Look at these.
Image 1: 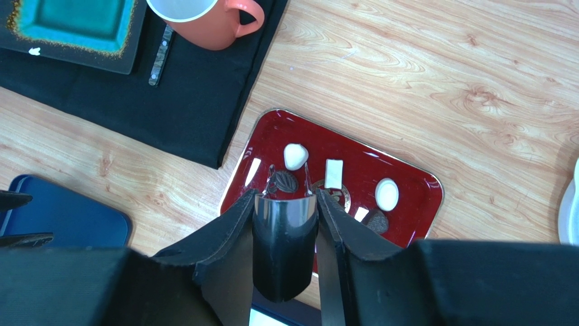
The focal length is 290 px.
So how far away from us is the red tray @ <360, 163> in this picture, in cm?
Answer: 36.0 cm.
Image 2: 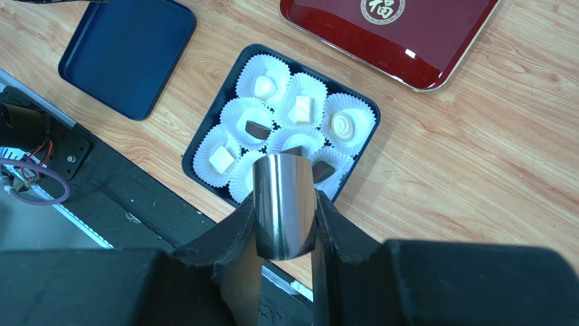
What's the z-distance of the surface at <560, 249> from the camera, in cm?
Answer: 32.1 cm.
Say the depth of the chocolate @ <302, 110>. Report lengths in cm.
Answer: 37.2 cm.
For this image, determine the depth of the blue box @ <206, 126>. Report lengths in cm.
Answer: 36.3 cm.
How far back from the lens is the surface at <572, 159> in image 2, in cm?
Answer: 32.5 cm.
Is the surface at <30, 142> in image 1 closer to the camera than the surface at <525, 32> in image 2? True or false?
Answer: False.
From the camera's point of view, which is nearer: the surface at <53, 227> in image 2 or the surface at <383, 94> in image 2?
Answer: The surface at <383, 94> in image 2.
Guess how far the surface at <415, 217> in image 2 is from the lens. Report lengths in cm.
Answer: 35.3 cm.
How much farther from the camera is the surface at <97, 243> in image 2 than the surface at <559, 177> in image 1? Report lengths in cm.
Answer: 9.3 cm.
